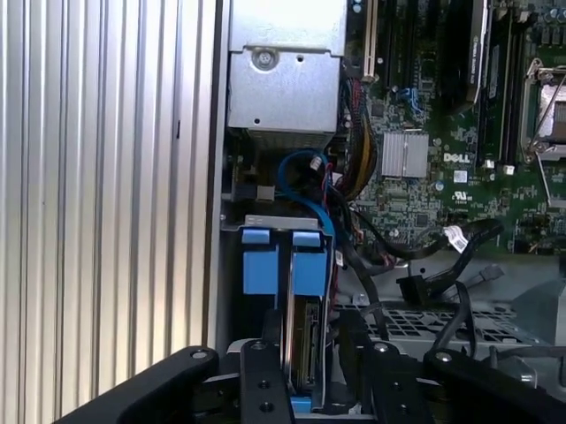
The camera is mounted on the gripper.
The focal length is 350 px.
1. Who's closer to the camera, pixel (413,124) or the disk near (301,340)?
the disk near (301,340)
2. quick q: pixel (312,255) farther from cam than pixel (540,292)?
nope
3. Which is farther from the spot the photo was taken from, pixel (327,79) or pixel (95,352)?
pixel (95,352)
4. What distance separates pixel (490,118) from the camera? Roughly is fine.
~324mm
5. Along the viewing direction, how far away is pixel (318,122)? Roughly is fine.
~200mm
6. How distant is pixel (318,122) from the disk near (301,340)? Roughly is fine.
~134mm
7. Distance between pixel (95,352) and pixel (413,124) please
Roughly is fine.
~412mm
